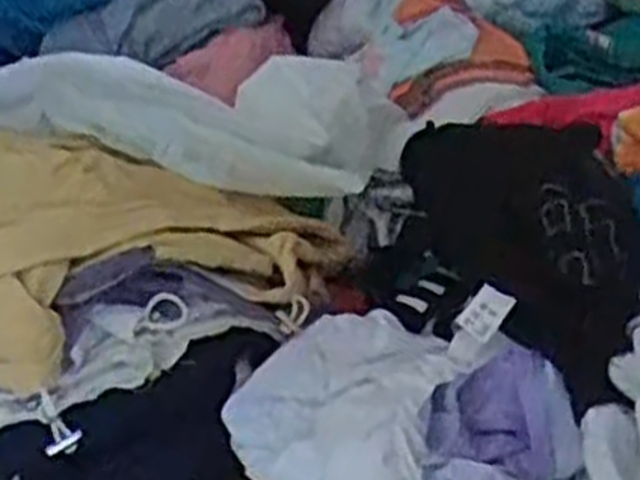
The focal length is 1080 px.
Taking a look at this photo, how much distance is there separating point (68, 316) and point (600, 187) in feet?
1.224

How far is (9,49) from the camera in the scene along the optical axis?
1208 mm

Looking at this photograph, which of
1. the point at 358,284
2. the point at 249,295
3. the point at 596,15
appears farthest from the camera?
the point at 596,15

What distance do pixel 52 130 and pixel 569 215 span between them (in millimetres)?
368

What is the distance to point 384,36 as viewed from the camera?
3.909ft

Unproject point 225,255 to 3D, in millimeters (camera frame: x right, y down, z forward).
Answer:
(-58, 10, 675)

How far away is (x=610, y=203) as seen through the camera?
0.744 meters

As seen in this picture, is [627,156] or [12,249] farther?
[627,156]

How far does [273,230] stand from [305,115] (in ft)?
0.255

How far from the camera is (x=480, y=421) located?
0.628m

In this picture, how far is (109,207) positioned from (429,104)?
1.842 ft

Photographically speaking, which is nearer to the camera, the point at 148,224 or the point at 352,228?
the point at 148,224

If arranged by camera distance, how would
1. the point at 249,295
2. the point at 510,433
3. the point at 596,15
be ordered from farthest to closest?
the point at 596,15 → the point at 249,295 → the point at 510,433

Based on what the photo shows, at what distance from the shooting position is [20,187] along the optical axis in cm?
67.0

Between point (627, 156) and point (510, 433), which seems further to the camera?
point (627, 156)

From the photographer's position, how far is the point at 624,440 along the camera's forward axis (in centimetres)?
57.2

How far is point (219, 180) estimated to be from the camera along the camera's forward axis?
755mm

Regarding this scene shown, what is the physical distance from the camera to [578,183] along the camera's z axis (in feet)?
2.494

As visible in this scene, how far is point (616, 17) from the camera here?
1399 millimetres

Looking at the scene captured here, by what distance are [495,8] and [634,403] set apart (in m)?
0.826

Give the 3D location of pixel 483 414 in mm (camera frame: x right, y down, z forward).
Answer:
(96, 102, 630)

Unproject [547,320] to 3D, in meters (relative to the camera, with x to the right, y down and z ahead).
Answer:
(0.139, 0.049, 0.651)

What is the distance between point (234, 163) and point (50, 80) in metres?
0.137
